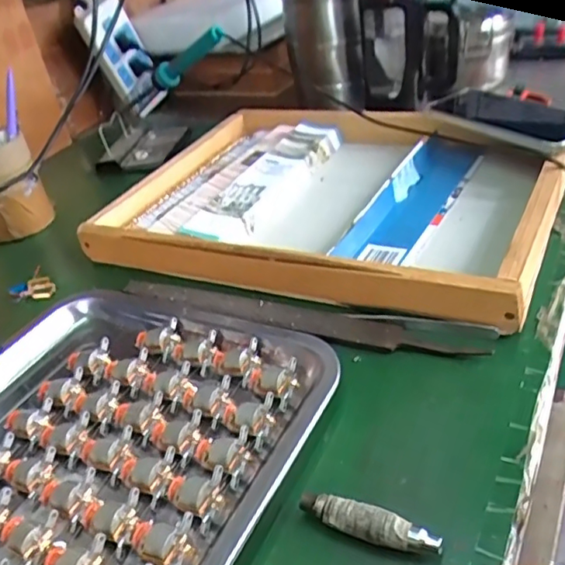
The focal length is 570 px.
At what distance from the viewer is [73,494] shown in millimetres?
320

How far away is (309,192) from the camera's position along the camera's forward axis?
2.015 ft

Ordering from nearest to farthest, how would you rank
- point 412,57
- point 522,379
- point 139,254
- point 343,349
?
point 522,379 < point 343,349 < point 139,254 < point 412,57

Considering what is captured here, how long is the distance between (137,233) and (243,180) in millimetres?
146

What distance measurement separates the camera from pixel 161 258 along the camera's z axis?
1.677ft

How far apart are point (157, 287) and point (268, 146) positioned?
0.25m

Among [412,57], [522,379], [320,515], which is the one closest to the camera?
[320,515]

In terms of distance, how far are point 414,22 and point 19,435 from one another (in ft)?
2.27

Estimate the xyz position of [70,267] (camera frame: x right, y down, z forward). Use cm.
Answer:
(-26.3, -1.9, 71.1)

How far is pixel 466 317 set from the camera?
384 mm

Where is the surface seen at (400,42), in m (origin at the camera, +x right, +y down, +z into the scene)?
(0.161, -0.329, 0.787)

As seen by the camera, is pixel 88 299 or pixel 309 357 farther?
pixel 88 299

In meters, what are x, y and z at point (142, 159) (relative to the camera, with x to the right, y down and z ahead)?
(-0.187, -0.164, 0.767)

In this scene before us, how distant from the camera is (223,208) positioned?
1.832ft

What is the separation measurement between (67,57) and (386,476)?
2.648 ft

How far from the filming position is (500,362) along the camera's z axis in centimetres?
36.0

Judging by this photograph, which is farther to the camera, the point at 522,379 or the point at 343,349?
the point at 343,349

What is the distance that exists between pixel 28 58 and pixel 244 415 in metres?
0.68

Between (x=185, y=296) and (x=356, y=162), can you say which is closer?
(x=185, y=296)

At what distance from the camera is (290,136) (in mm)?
687

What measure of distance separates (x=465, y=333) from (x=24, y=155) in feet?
1.66

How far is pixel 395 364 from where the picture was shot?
381 millimetres

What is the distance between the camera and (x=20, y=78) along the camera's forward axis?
790mm
